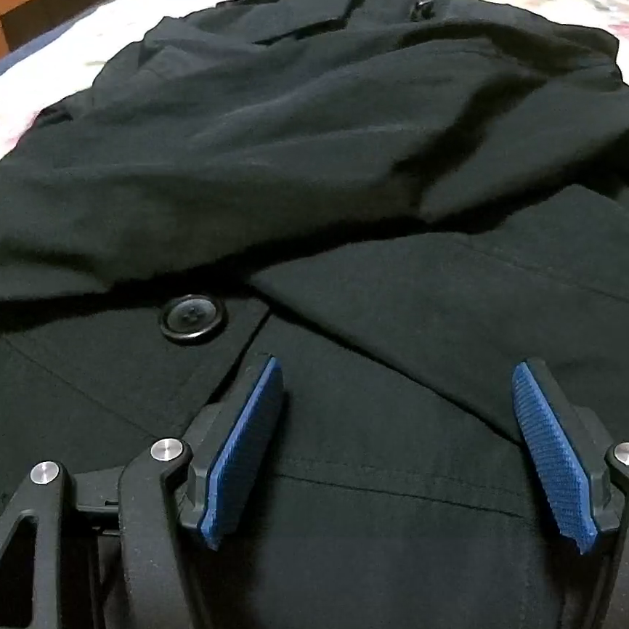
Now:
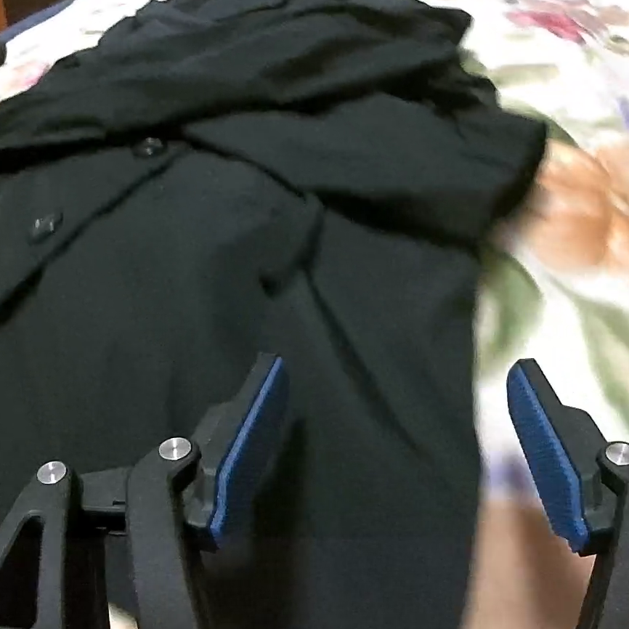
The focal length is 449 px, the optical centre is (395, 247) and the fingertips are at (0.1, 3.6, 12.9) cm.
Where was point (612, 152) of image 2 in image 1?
out of view
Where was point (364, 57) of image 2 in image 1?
[527, 118]
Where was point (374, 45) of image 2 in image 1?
[529, 93]
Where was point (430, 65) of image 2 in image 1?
[627, 133]
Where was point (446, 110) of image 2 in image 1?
out of view
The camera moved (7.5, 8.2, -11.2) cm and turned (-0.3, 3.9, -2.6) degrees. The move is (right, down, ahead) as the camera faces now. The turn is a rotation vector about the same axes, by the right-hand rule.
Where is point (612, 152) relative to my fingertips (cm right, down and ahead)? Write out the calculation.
Same point in image 1: out of view, so can't triangulate
Estimated depth ≈ 30.0 cm
Right of the camera ≈ 16.1 cm
Down from the camera ≈ -7.0 cm
Offset = (right, down, depth) − fingertips = (16.1, -7.0, 30.0) − (0.1, 3.6, 12.9) = (16.0, -10.6, 17.1) cm
Would closing now pinch that exact spot? no
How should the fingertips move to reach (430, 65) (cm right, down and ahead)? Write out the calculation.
Same point in image 1: (627, 133)
Lens distortion: too large to triangulate
Estimated depth ≈ 30.6 cm
Right of the camera ≈ 2.5 cm
Down from the camera ≈ -13.1 cm
Offset = (right, down, depth) − fingertips = (2.5, -13.1, 30.6) − (0.1, 3.6, 12.9) = (2.4, -16.7, 17.7) cm
Would closing now pinch that exact spot? no
